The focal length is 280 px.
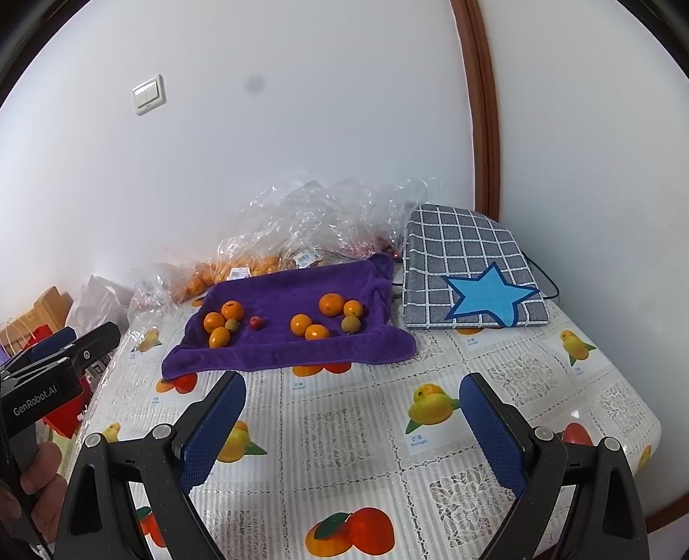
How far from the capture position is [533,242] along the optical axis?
538mm

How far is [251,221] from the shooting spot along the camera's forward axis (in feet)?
2.023

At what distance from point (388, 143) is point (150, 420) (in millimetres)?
739

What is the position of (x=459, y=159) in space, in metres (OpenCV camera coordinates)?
(0.303, -0.326, 0.644)

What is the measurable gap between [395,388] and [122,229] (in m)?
0.805

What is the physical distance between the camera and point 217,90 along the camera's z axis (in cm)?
48.8

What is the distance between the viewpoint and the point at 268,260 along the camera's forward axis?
60.9cm

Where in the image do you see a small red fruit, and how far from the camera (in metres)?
[256, 323], 0.446 metres

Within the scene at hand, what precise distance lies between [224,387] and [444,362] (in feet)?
1.006

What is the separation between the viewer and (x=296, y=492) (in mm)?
218

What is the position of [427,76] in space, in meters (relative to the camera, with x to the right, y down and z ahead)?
(0.200, -0.510, 0.528)

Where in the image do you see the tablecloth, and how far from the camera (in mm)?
[370, 441], 262 mm

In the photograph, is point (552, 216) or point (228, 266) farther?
point (228, 266)

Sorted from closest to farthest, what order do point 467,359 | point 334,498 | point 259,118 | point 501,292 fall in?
1. point 334,498
2. point 467,359
3. point 501,292
4. point 259,118

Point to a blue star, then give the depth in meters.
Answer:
(489, 293), 0.406 meters

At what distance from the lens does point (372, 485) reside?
0.217 meters

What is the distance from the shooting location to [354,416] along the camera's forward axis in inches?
11.60

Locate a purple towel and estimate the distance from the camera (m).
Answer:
(280,288), 0.544 m

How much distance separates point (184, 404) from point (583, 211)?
748 mm

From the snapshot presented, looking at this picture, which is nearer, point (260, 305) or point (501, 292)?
point (501, 292)

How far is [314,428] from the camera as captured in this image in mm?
287
